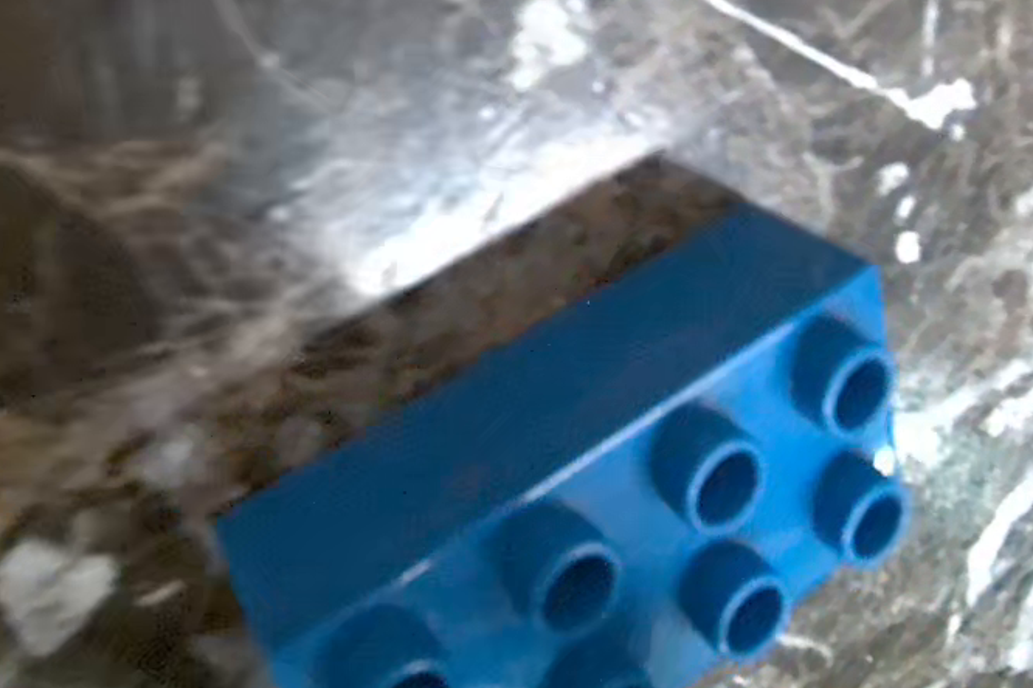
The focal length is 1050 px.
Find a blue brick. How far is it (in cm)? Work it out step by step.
Pixel: (574, 535)
Opposite edges: (493, 354), (691, 682)
Span in pixels = sqrt((691 - 493)^2 + (682 - 354)^2) = 383 px
Real span ≈ 3.5 cm
Depth = focal length * real span / span in pixels = 1050 * 3.5 / 383 = 9.6 cm
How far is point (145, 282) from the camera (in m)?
0.085
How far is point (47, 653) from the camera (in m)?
0.091
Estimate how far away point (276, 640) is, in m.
0.083
